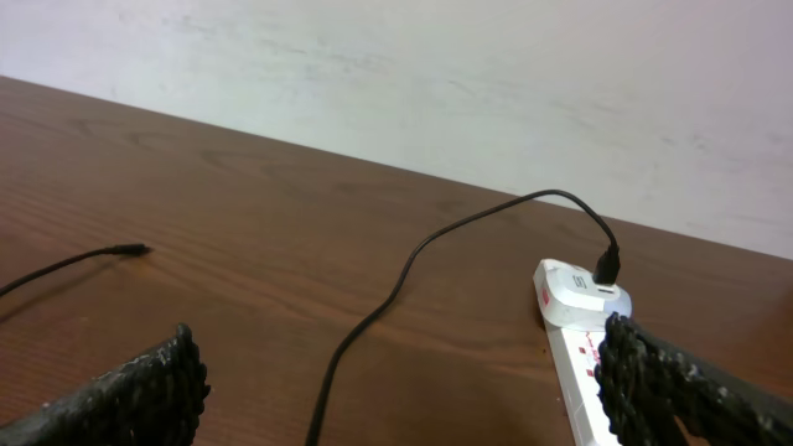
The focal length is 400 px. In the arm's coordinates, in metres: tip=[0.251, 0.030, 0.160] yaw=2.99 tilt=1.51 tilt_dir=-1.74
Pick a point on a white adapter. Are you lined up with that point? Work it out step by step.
White adapter: pixel (576, 302)
Spot straight below the gripper: below the picture
Gap right in the picture ≈ 0.165 m
Gap up in the picture ≈ 0.184 m
Picture right, in the arm's axes = (cos(yaw), sin(yaw)) = (cos(2.99), sin(2.99)) = (-0.989, 0.151)
Picture up, in the arm's axes = (-sin(yaw), cos(yaw)) = (-0.151, -0.989)
Move = gap right · picture right + gap up · picture up = 0.165 · (-0.989, 0.151) + 0.184 · (-0.151, -0.989) = (-0.191, -0.157) m
Goal = tip + move = (0.251, 0.030) + (-0.191, -0.157) = (0.060, -0.127) m
Distance to move = √((-0.191)² + (-0.157)²) = 0.247 m
Lined up (within 0.02 m)? 0.247 ≥ 0.02, so no
